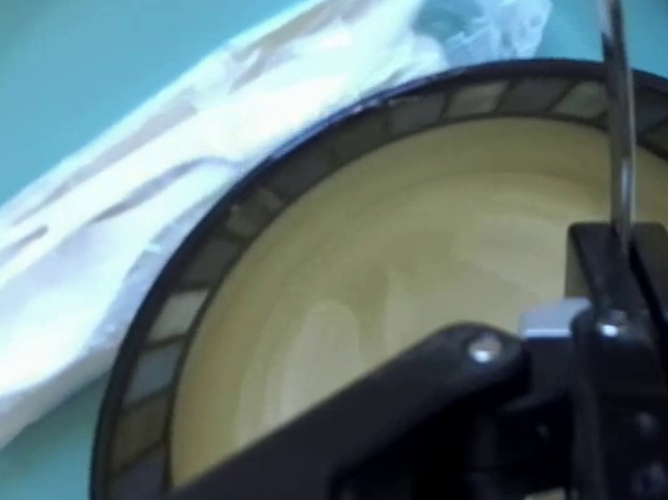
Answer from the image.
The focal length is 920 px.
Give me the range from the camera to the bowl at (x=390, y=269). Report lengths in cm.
25.4 cm
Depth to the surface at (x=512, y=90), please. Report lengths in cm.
20.2 cm
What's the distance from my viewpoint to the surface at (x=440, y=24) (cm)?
23.9 cm
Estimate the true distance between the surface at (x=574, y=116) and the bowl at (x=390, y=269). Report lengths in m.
0.068 m
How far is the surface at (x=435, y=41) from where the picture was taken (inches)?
9.5 in
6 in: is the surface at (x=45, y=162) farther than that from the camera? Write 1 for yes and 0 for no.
1
